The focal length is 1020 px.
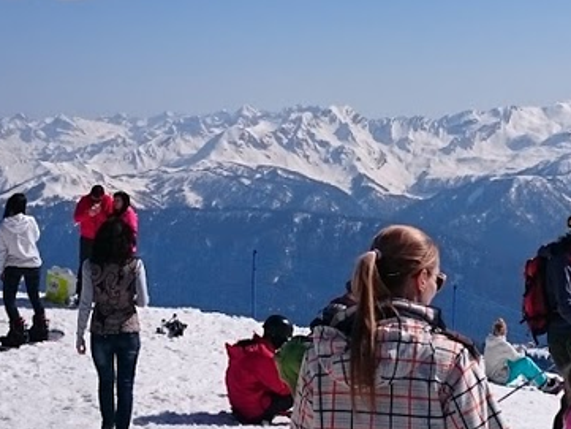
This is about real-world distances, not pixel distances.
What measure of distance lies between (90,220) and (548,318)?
8.64m

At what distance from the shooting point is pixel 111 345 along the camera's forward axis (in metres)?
10.3

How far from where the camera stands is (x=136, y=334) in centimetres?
1044

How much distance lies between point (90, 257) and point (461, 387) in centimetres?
702

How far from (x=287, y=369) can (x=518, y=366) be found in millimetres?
8134

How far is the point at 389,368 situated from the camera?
3.87 meters

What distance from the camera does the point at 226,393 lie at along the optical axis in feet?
45.7

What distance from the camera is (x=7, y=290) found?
16892 mm

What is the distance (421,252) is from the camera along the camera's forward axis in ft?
13.1

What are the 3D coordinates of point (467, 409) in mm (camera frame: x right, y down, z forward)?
(709, 750, 3921)

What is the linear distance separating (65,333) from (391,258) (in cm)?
1575

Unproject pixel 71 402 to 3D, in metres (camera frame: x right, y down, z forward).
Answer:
(-2.63, 2.35, 13.28)

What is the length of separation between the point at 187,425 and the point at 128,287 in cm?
285

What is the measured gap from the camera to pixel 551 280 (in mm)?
9215

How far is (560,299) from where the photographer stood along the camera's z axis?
9.18 m

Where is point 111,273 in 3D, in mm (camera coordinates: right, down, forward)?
(-1665, 564, 10222)

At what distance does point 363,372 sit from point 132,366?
706cm

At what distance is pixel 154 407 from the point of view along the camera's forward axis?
13333mm
